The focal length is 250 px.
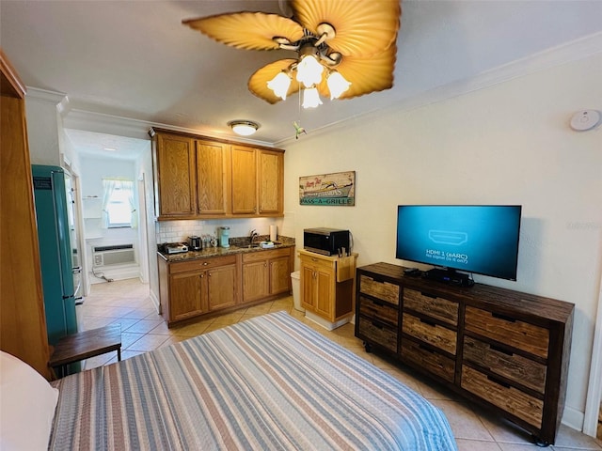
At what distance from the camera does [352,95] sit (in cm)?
164

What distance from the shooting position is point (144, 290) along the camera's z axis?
177 inches

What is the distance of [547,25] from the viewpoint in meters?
1.42

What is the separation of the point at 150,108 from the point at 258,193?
1777mm

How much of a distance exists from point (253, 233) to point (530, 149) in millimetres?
3591

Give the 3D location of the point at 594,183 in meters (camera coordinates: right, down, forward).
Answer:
(1.88, -0.27, 1.61)

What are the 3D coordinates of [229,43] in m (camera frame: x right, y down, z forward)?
(-0.34, -0.85, 1.17)

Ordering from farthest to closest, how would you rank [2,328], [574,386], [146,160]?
[146,160], [574,386], [2,328]

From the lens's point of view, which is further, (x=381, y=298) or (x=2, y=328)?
(x=381, y=298)

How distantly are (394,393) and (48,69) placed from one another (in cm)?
309

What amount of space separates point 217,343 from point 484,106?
271cm

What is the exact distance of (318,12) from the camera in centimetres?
100

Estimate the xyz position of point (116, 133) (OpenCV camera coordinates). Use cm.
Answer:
(-224, -111, 304)

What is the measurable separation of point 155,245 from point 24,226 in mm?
2295

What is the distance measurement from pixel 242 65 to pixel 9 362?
2011mm

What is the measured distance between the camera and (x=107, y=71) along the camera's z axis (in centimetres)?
188

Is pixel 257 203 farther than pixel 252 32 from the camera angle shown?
Yes

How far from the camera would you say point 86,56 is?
1.70 meters

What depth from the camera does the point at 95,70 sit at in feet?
6.14

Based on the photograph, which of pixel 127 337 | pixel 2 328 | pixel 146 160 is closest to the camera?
pixel 2 328

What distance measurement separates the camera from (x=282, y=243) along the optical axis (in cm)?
418

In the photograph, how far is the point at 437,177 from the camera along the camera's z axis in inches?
93.3

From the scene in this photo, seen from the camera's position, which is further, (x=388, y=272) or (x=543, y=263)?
(x=388, y=272)
